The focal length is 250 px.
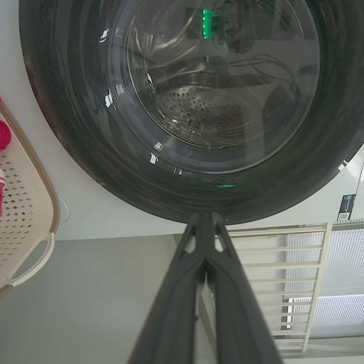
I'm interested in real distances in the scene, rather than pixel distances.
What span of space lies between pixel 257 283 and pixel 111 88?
203.7 cm

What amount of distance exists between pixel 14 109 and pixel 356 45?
1.697ft

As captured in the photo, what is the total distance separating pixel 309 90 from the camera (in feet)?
1.12

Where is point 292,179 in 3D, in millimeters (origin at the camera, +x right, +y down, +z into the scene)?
(187, -3, 393)

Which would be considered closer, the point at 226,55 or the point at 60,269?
the point at 226,55

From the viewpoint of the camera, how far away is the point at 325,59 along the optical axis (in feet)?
1.02

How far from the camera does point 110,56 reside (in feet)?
1.23

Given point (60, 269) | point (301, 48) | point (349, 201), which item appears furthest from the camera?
point (60, 269)

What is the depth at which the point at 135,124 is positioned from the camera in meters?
0.42

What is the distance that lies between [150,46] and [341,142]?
315 mm

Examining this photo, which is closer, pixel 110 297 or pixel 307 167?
pixel 307 167

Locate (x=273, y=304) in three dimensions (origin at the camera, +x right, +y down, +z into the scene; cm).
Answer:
(84.4, 113.7, 212.3)

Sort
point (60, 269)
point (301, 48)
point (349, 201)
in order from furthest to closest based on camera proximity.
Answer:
point (60, 269) → point (349, 201) → point (301, 48)

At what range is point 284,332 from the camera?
2.28 meters

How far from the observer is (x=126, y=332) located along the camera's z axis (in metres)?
1.02

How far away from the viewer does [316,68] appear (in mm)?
323

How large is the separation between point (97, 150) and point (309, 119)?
335 mm

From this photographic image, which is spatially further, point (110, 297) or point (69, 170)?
point (110, 297)

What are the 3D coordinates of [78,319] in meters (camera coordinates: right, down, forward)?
(-0.305, 0.410, 0.739)

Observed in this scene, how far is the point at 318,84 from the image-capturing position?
0.33 metres

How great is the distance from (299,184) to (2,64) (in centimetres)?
51.0

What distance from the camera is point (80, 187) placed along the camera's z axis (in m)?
0.48

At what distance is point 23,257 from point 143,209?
0.24 meters
